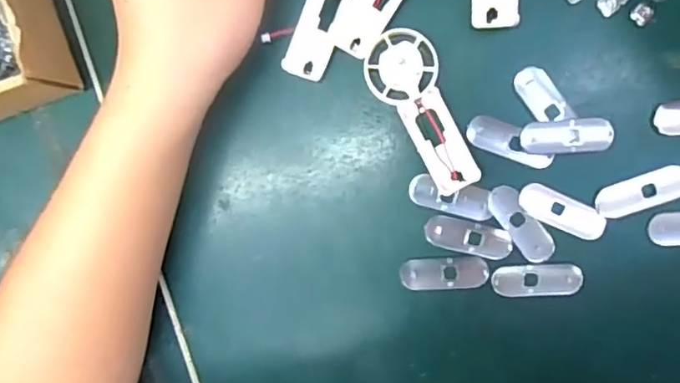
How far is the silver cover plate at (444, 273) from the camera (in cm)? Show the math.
Edge pixels: (399, 277), (489, 272)
Actual size ~ 5.3 cm
Size in pixels = sqrt((489 - 399)**2 + (277 - 272)**2) = 90 px
Focal length ~ 560 px
Distance from the camera = focal length * actual size / size in pixels = 560 * 5.3 / 90 = 33.0 cm
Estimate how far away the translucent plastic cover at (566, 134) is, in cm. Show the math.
Edge pixels: (519, 140), (614, 133)
Actual size ~ 5.4 cm
Size in pixels = sqrt((614 - 519)**2 + (140 - 133)**2) = 95 px
Distance from the camera = focal length * actual size / size in pixels = 560 * 5.4 / 95 = 31.8 cm
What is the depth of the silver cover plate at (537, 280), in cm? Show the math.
Edge pixels: (491, 282), (583, 279)
Actual size ~ 5.4 cm
Size in pixels = sqrt((583 - 491)**2 + (282 - 279)**2) = 92 px
Distance from the camera = focal length * actual size / size in pixels = 560 * 5.4 / 92 = 32.9 cm
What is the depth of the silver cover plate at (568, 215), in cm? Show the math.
Edge pixels: (519, 193), (603, 232)
Actual size ~ 5.3 cm
Size in pixels = sqrt((603 - 519)**2 + (232 - 193)**2) = 93 px
Distance from the camera = focal length * actual size / size in pixels = 560 * 5.3 / 93 = 31.9 cm
